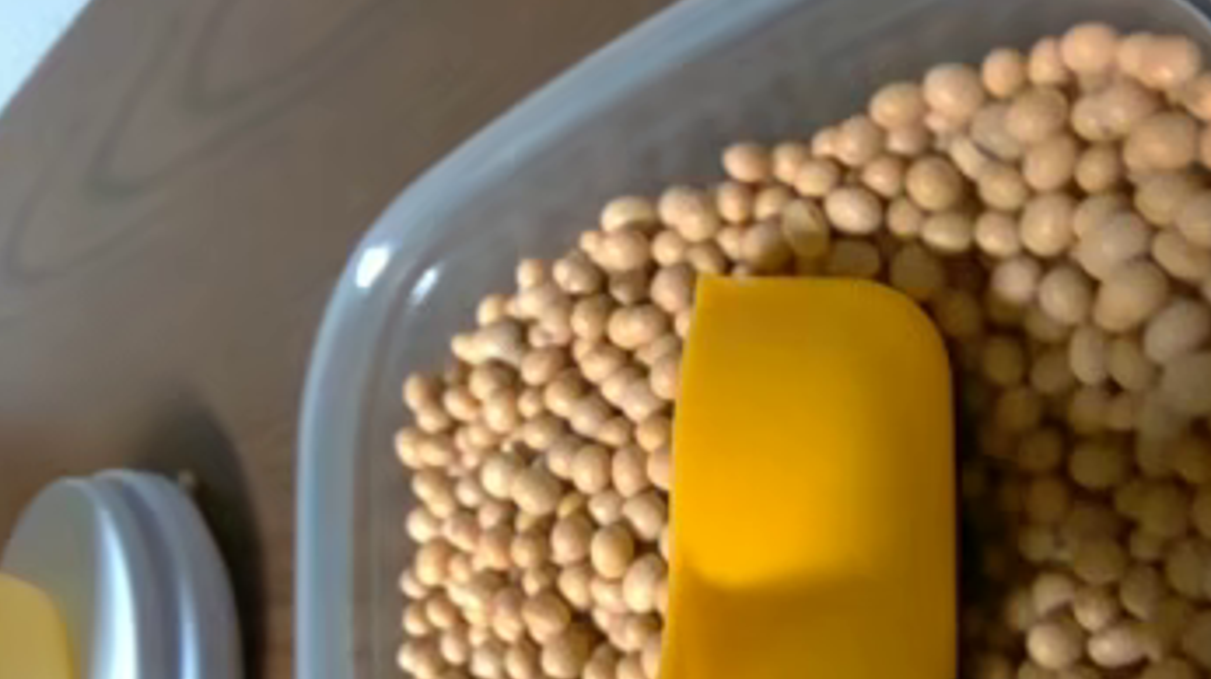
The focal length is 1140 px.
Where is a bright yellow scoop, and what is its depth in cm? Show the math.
Pixel: (810, 596)
Opposite edges: (671, 562), (952, 592)
Apparent size = √((952 − 671)² + (592 − 562)²) = 283 px
Real size ≈ 3.3 cm
Distance = focal length × real size ÷ apparent size = 1140 × 3.3 ÷ 283 = 13.3 cm
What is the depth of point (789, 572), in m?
0.128
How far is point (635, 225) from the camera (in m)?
0.172
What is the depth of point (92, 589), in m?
0.342
